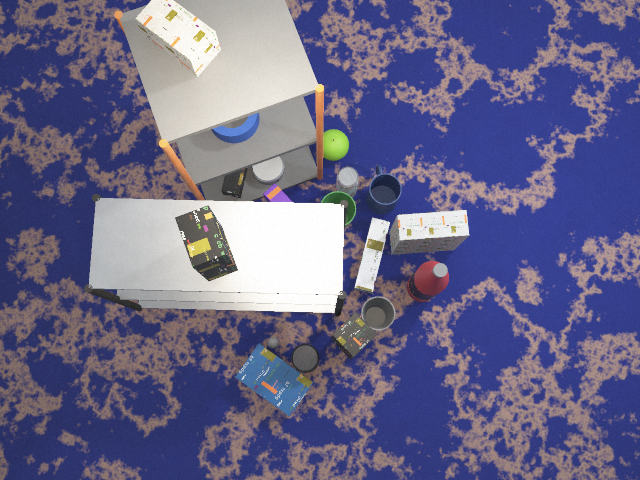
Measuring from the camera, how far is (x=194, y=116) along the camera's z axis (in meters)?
1.330

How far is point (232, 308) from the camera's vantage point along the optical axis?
1859 mm

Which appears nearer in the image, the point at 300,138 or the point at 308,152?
the point at 300,138

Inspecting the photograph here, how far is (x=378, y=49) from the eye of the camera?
78.62 inches

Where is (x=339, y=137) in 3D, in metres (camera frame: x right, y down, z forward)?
(0.049, -0.260, 1.876)

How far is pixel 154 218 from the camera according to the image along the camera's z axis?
148.5 centimetres

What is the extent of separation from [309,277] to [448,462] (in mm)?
665

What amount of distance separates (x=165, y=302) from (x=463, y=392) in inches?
30.56

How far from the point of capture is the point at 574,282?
1.880 metres

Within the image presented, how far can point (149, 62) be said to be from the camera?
1349 mm

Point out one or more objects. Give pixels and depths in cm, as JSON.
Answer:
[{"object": "mug", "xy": [383, 192], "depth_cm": 192.0}]

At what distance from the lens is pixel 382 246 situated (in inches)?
73.25

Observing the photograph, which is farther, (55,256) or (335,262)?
(55,256)

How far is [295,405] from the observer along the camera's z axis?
5.781ft

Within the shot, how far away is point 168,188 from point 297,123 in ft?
1.534

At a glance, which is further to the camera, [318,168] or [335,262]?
[318,168]

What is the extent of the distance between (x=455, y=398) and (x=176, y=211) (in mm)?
840

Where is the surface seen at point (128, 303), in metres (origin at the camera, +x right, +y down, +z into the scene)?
(-0.449, 0.149, 1.733)
